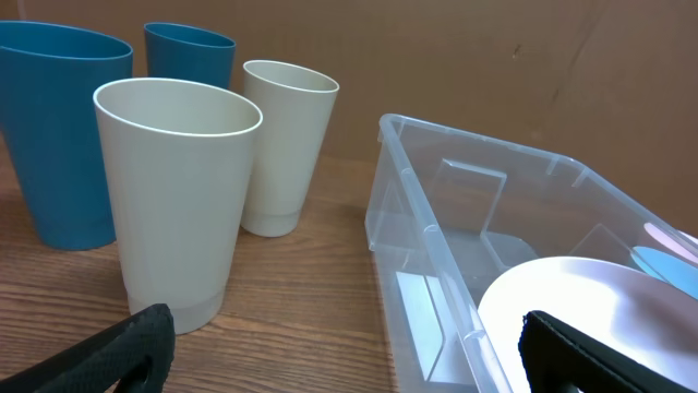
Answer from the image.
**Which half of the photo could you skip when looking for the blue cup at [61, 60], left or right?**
Right.

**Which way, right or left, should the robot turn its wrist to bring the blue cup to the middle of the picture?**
Left.

